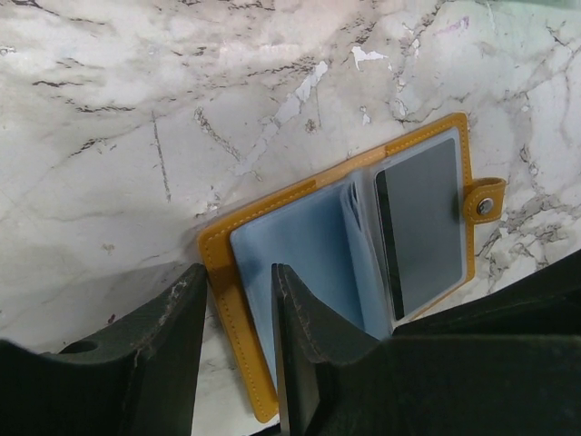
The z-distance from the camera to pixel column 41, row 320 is 12.7 cm.
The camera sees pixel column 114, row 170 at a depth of 12.9 cm.
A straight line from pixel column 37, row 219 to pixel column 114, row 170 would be 2.9 cm long.
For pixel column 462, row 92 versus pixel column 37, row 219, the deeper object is pixel column 462, row 92.
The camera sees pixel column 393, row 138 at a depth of 19.5 cm.
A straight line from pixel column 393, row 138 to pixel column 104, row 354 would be 16.6 cm long.
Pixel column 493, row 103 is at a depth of 23.0 cm.
